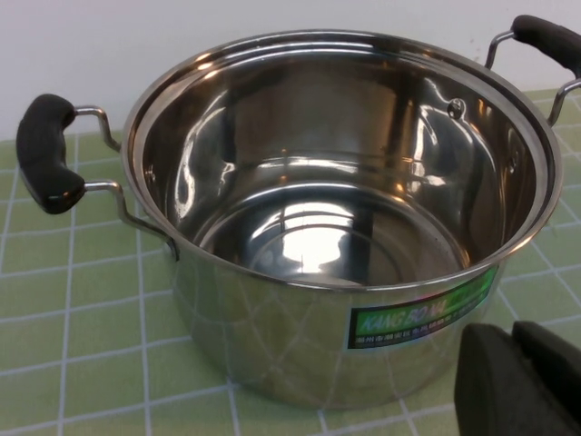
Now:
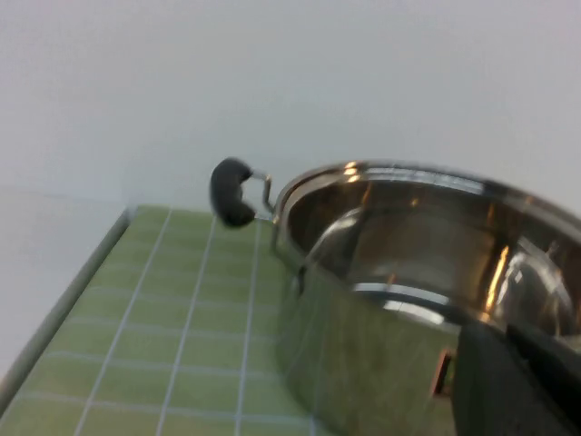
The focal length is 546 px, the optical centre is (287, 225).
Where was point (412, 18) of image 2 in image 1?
out of view
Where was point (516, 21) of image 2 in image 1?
out of view
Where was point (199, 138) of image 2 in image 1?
[19, 49]
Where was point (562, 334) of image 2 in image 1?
[479, 203]
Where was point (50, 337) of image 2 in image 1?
out of view
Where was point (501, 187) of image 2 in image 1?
[392, 43]
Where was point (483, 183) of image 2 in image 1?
[370, 40]
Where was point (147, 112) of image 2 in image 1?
out of view
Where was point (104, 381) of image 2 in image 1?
out of view
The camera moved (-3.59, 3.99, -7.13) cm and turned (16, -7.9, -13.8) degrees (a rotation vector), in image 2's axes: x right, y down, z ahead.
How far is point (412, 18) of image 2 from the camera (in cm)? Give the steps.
Same point in image 1: out of view, so can't triangulate
Estimated depth ≈ 49.6 cm
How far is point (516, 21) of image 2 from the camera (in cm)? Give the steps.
Same point in image 1: out of view, so can't triangulate
Estimated depth ≈ 49.2 cm
